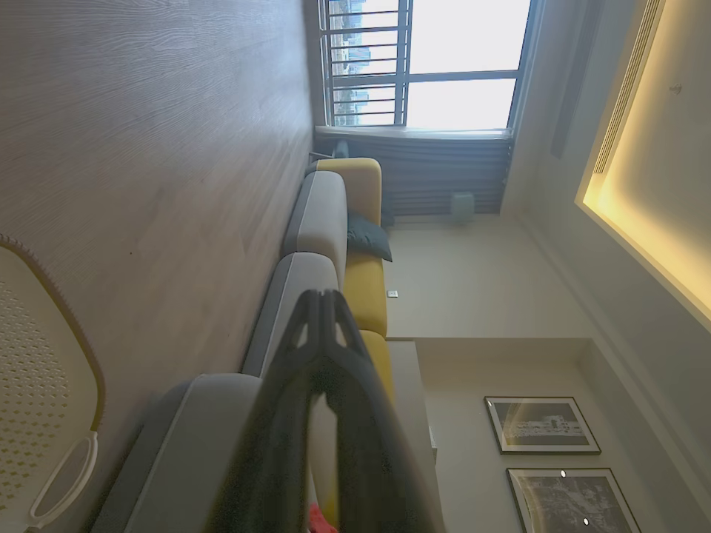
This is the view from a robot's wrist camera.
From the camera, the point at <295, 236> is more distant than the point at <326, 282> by 0.3 meters.
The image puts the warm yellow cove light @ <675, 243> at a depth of 2.7 meters.
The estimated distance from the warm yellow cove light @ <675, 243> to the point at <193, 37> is 3.3 meters.
